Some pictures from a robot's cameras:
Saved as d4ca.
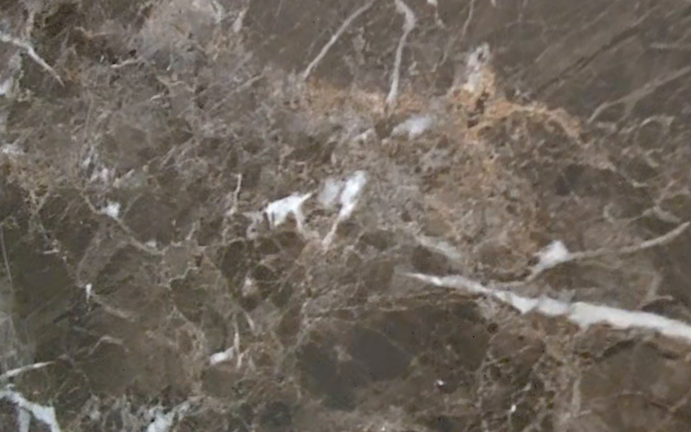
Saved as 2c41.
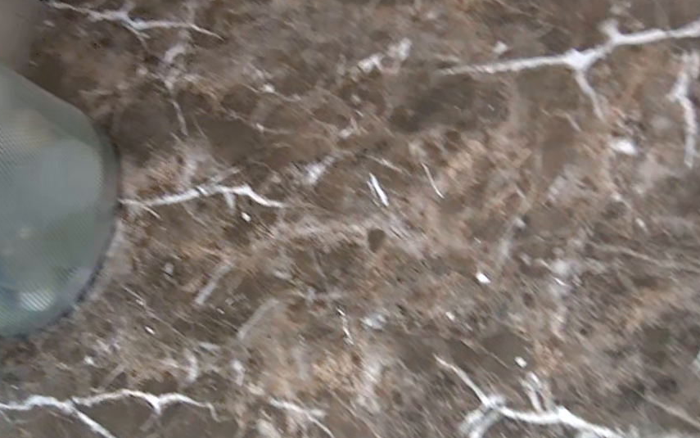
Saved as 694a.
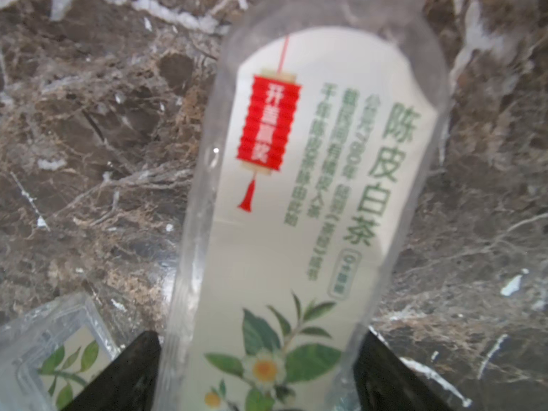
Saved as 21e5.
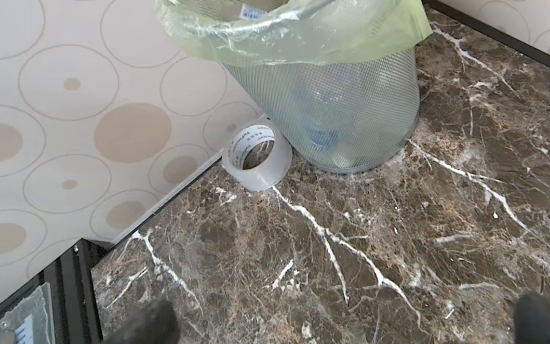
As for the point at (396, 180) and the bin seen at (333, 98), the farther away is the point at (396, 180).
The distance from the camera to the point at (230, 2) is four hundred forty-nine millimetres.
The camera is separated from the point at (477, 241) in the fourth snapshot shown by three hundred eighty-five millimetres.
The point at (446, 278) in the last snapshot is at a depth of three hundred eighty-six millimetres.
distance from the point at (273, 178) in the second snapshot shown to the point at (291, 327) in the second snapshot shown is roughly one hundred sixteen millimetres
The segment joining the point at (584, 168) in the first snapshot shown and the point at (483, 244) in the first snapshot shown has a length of thirty-six millimetres.
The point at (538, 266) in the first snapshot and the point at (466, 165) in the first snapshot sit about forty-one millimetres from each other.
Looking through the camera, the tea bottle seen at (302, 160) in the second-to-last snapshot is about fifty-two millimetres away.
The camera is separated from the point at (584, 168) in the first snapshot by one hundred fifty-six millimetres.
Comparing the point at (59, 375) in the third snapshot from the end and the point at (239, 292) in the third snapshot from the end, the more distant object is the point at (59, 375) in the third snapshot from the end.
